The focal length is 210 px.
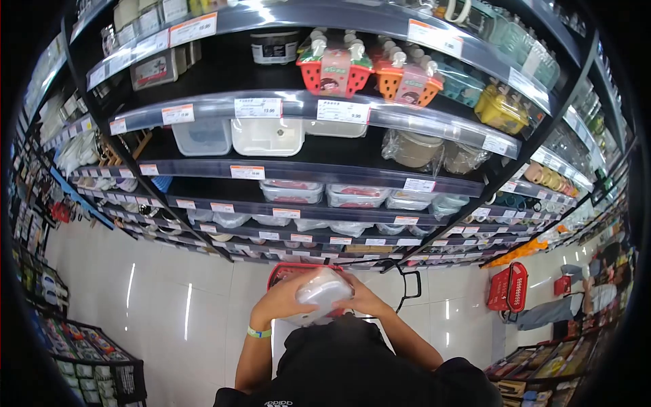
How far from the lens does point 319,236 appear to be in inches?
36.57

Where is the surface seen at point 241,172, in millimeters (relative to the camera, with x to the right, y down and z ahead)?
(-226, -67, 514)

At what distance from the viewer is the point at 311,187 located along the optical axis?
62.2 centimetres

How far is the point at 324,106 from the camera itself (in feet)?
1.140

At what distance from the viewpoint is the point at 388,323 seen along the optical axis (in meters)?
0.419

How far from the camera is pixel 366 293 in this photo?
0.464 metres

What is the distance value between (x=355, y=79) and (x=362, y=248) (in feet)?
2.991

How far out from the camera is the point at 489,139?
0.367m

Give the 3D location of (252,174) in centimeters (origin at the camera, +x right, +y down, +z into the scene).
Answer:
(-19.4, -6.1, 51.7)

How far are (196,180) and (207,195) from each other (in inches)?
3.67

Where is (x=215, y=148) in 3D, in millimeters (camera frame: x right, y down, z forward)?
(-304, -132, 496)

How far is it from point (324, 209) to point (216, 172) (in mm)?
375

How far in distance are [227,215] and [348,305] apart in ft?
2.159

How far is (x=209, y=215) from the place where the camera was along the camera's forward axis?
843 mm

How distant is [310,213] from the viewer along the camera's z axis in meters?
0.720

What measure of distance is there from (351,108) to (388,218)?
48.0 cm

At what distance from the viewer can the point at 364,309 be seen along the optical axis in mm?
435
